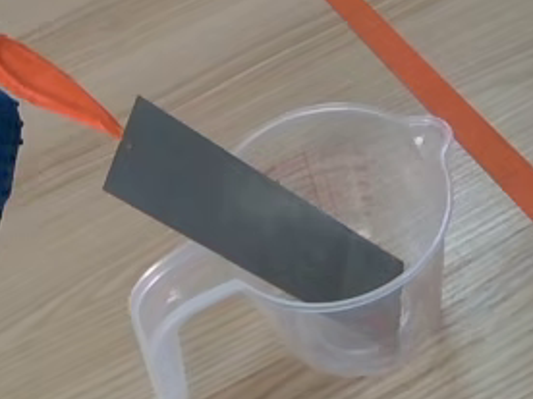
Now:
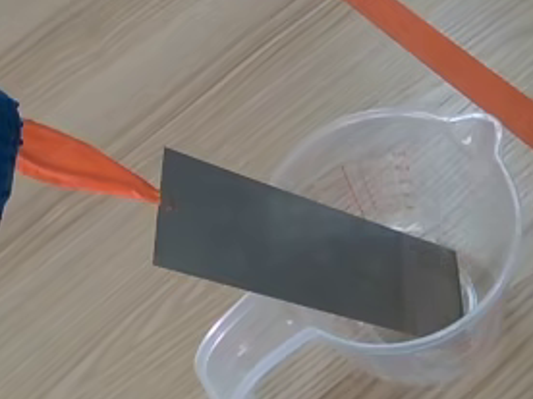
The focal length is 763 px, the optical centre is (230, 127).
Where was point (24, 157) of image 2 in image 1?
[9, 74]
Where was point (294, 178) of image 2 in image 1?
[256, 154]
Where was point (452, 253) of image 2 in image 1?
[401, 263]
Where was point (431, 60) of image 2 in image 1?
[420, 92]
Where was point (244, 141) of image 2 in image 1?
[231, 138]
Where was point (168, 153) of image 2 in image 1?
[140, 100]
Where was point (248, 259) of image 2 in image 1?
[194, 210]
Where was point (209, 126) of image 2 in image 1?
[203, 121]
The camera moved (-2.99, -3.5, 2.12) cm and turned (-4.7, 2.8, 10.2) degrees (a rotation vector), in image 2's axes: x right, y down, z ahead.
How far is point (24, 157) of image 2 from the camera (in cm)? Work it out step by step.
Same point in image 1: (9, 74)
Lens distortion: small
Corrected for the turn = (9, 74) rotated by (4.7, -2.8, -10.2) degrees = (-45, 54)
Parallax in y = 54 - 157 = -103 px
Pixels from centre = 54 - 127 = -73 px
Depth = (focal length * move down - pixels from centre * move ahead) / parallax = (763 * (-3.5) - (-73) * 2.12) / (-103) = (-2670.5 - (-154.76)) / (-103) = -2515.74 / (-103) = 24.4 cm
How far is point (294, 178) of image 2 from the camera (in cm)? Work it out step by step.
Same point in image 1: (256, 154)
Lens distortion: small
Corrected for the turn = (256, 154) rotated by (4.7, -2.8, -10.2) degrees = (218, 90)
Parallax in y = 90 - 178 = -88 px
Pixels from centre = 90 - 127 = -37 px
Depth = (focal length * move down - pixels from centre * move ahead) / parallax = (763 * (-3.5) - (-37) * 2.12) / (-88) = (-2670.5 - (-78.44)) / (-88) = -2592.06 / (-88) = 29.5 cm
